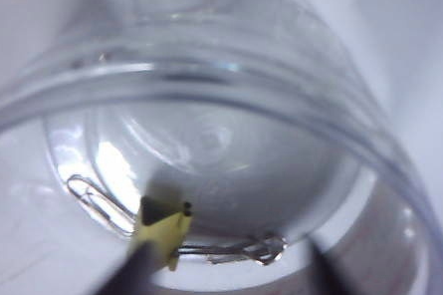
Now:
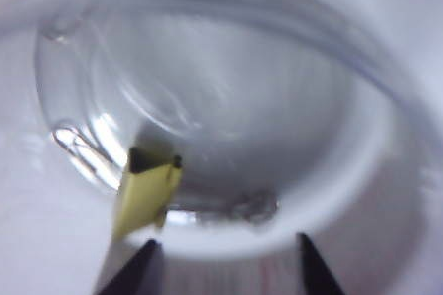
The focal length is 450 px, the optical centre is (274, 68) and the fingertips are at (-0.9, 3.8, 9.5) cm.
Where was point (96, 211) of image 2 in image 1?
[111, 255]
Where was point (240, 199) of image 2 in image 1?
[248, 241]
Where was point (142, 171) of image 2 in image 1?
[154, 222]
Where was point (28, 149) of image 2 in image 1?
[43, 201]
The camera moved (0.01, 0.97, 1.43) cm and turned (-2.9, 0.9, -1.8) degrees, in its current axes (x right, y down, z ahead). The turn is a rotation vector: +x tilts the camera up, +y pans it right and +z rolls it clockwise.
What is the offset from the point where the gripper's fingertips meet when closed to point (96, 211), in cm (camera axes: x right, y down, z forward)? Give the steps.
Match in image 1: (111, 255)
Lens distortion: small
Corrected for the turn = (111, 255) rotated by (2.9, -0.9, 1.8) degrees = (101, 225)
Disparity in y = 225 - 211 = 14 px
Pixels from centre = 225 - 68 = 157 px
Depth = (focal length * move down - pixels from centre * move ahead) / disparity = (450 * 0.97 - 157 * 1.43) / 14 = (436.5 - 224.51) / 14 = 211.99 / 14 = 15.1 cm
Right of the camera = (x - centre x) * depth / focal length = (96 - 274) * 15.1 / 450 = -6.0 cm
Down from the camera = (y - centre y) * depth / focal length = (211 - 68) * 15.1 / 450 = 4.8 cm
From the fingertips = (right, down, depth) - fingertips = (-6.0, 4.8, 15.1) - (-0.9, 3.8, 9.5) = (-5.1, 1.0, 5.6) cm
Would closing now pinch that exact spot? no
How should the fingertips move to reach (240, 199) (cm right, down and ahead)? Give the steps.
Match in image 1: (248, 241)
Lens distortion: small, but the shift is too small to rely on once the turn is undone
Depth by eye ~ 14.4 cm
Right of the camera = (x - centre x) * depth / focal length = (240 - 274) * 14.4 / 450 = -1.1 cm
Down from the camera = (y - centre y) * depth / focal length = (199 - 68) * 14.4 / 450 = 4.2 cm
From the fingertips = (right, down, depth) - fingertips = (-1.1, 4.2, 14.4) - (-0.9, 3.8, 9.5) = (-0.2, 0.4, 4.9) cm
Would closing now pinch that exact spot? no
